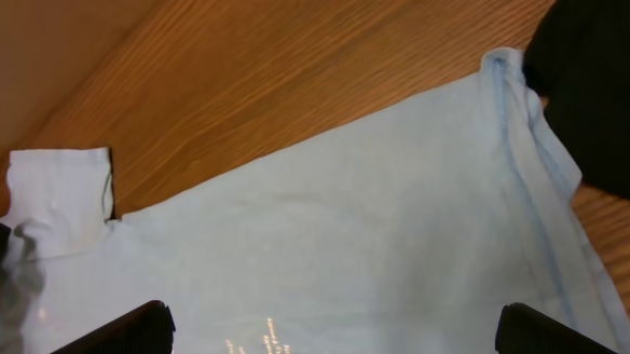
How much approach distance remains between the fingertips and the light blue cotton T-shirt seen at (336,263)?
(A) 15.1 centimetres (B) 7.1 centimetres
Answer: (A)
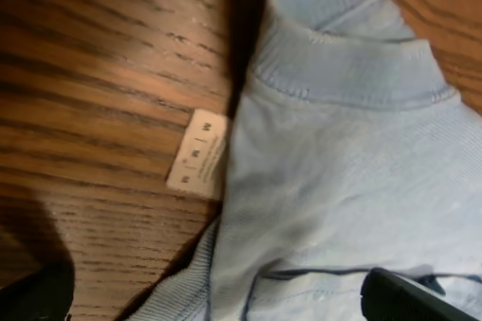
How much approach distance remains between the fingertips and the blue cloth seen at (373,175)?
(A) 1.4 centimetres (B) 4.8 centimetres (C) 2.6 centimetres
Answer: (C)
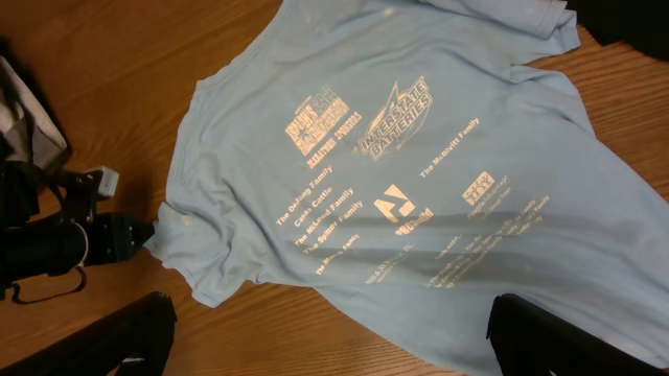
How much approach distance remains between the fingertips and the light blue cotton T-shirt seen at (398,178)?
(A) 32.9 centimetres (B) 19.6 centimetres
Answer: (A)
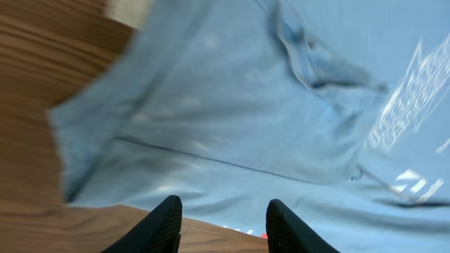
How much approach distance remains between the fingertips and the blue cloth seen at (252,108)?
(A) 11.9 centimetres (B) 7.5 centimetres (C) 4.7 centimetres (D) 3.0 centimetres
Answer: (A)
